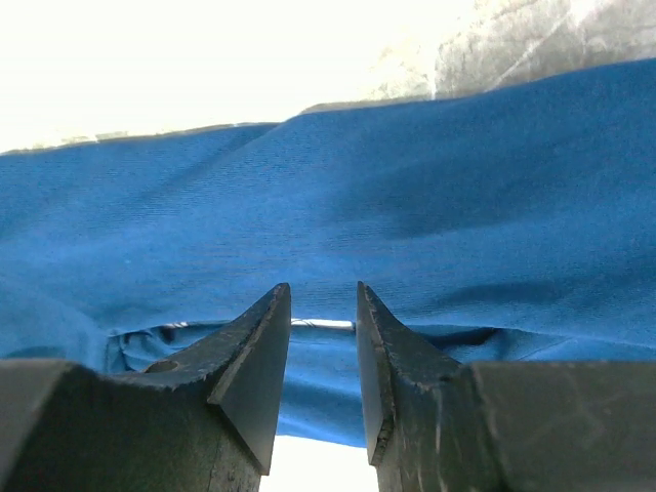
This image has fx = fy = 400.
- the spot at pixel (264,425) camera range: 4.2 inches.
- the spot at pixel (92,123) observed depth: 6.6 inches.
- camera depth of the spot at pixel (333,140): 5.9 inches.
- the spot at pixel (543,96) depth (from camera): 5.2 inches.
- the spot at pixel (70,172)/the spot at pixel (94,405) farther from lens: The spot at pixel (70,172).
